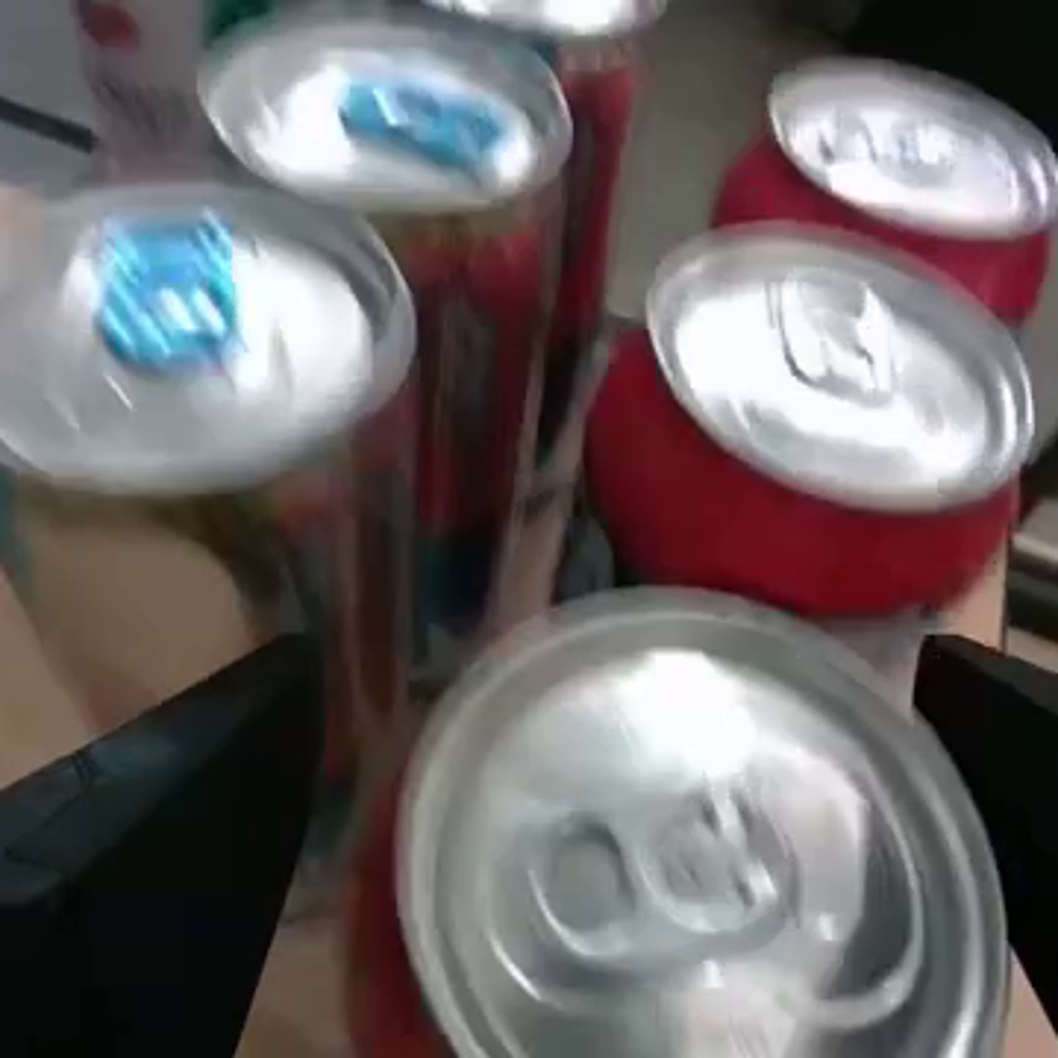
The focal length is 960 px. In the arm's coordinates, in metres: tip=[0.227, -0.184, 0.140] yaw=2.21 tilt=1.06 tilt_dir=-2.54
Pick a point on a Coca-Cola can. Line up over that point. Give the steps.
Coca-Cola can: pixel (897, 160)
Where the gripper would land: (645, 682)
Gap right in the picture ≈ 0.048 m
Gap up in the picture ≈ 0.098 m
Picture right, in the arm's axes = (cos(yaw), sin(yaw)) = (cos(2.21), sin(2.21)) = (-0.597, 0.803)
Picture up, in the arm's axes = (-sin(yaw), cos(yaw)) = (-0.803, -0.597)
Move = gap right × picture right + gap up × picture up = 0.048 × (-0.597, 0.803) + 0.098 × (-0.803, -0.597) = (-0.107, -0.020) m
Goal = tip + move = (0.227, -0.184) + (-0.107, -0.020) = (0.120, -0.204) m
Length of the move = √((-0.107)² + (-0.020)²) = 0.109 m
Lined up to begin with (within 0.02 m)? 0.109 ≥ 0.02, so no
